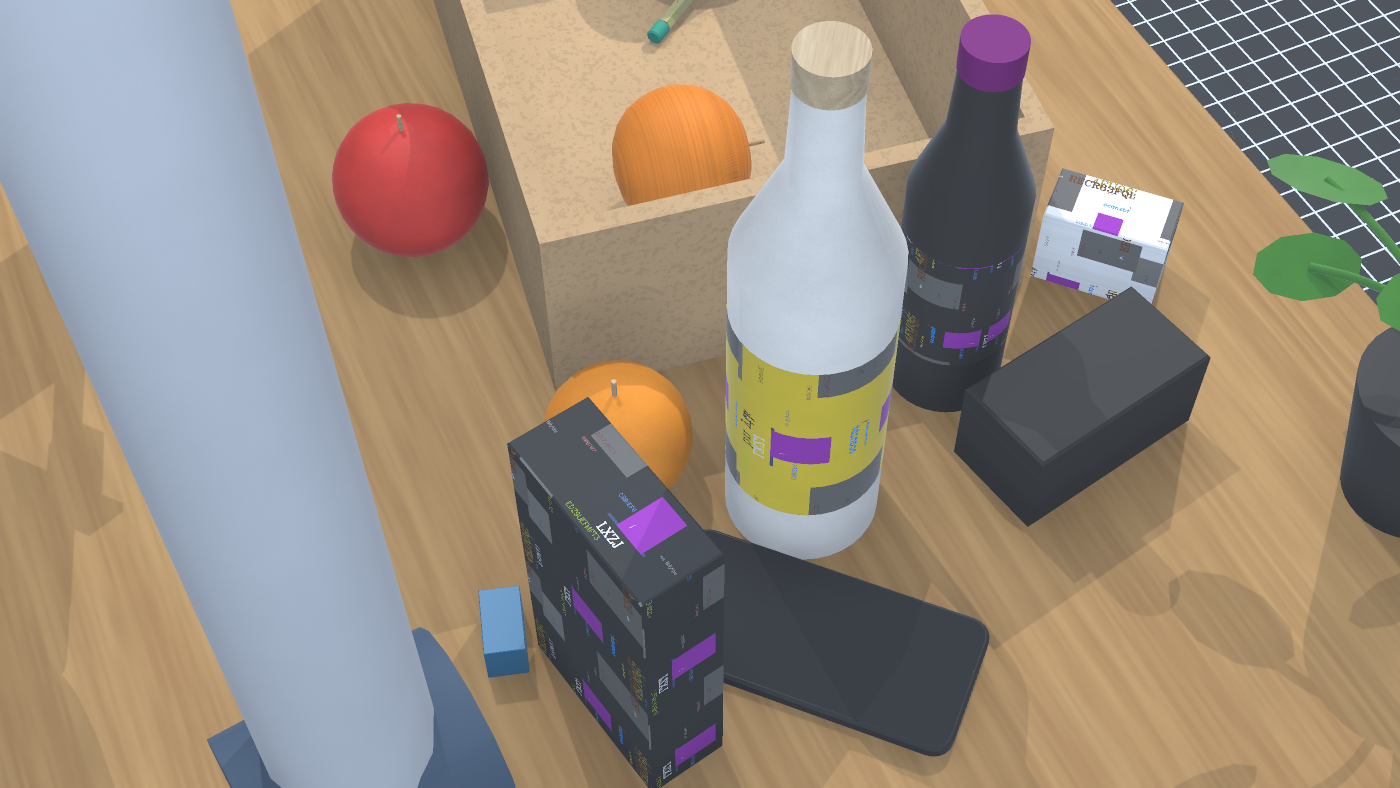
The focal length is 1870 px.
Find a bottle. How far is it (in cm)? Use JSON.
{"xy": [966, 223], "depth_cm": 85.2}
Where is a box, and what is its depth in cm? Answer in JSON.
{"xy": [1105, 237], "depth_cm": 97.4}
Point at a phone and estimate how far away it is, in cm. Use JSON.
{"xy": [847, 648], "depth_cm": 87.7}
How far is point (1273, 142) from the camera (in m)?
1.93
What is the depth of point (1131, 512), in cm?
93.0
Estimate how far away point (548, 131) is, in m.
1.08
